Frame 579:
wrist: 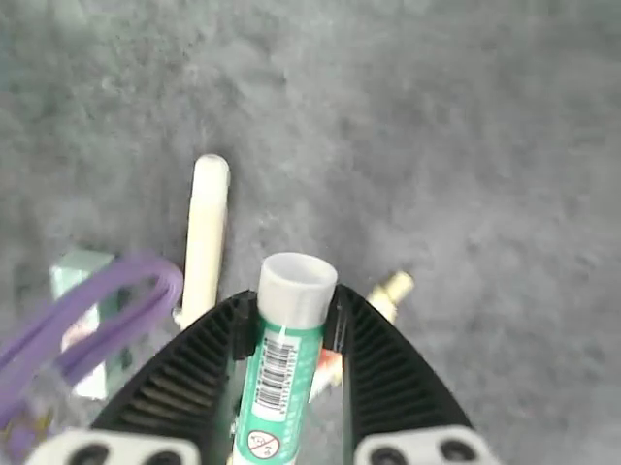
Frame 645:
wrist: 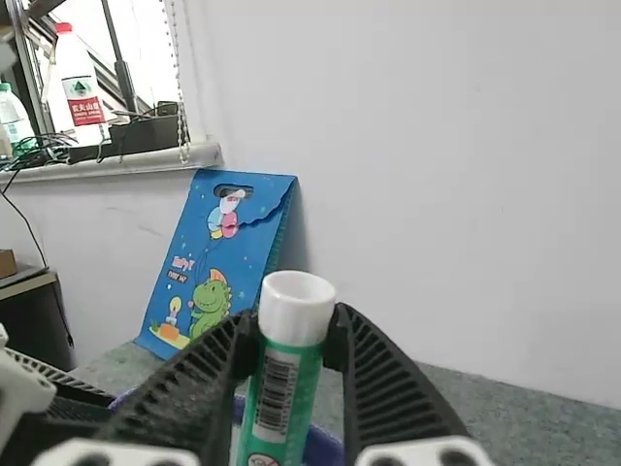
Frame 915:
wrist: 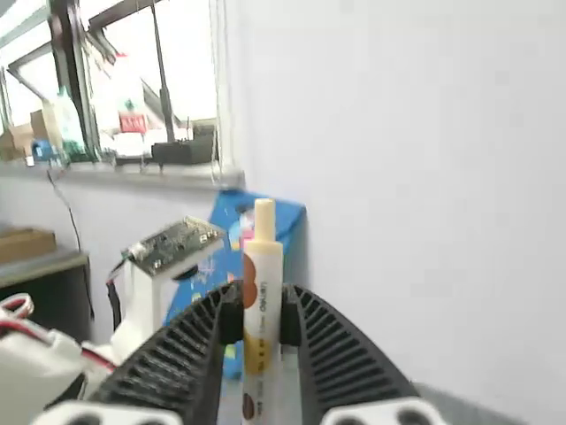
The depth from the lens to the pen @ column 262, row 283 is 113 mm.
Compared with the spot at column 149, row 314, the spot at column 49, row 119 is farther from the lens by 1075 mm.
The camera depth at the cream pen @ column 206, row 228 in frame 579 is 149 mm.
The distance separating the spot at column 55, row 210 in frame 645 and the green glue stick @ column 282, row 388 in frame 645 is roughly 1026 mm.
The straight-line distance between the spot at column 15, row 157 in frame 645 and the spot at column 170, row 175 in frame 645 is 696 mm.
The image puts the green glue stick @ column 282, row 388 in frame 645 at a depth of 115 mm.
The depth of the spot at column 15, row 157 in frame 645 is 1114 mm.
